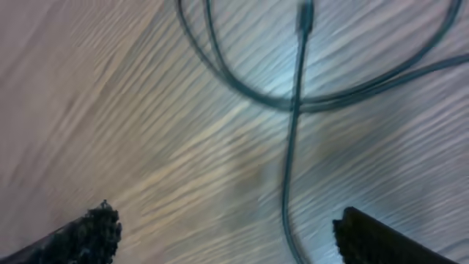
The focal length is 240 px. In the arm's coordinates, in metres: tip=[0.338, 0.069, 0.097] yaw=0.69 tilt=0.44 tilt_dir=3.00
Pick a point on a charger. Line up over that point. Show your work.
Charger: at (292, 154)
Spot straight below the gripper: (273, 159)
Offset right in the image: about 0.015 m
Offset up in the image: about 0.006 m
Image right, in the arm's axes = (cos(yaw), sin(yaw)) = (cos(0.69), sin(0.69)) = (0.771, 0.637)
Image up, in the arm's axes = (-sin(yaw), cos(yaw)) = (-0.637, 0.771)
Move = offset right * image right + offset up * image up = 0.015 * (0.771, 0.637) + 0.006 * (-0.637, 0.771) = (0.008, 0.014) m
Goal = tip + move = (0.338, 0.069) + (0.008, 0.014) = (0.346, 0.083) m
Distance to move = sqrt(0.008^2 + 0.014^2) = 0.016 m
Lined up to begin with (within 0.02 m)? 0.016 < 0.02, so yes
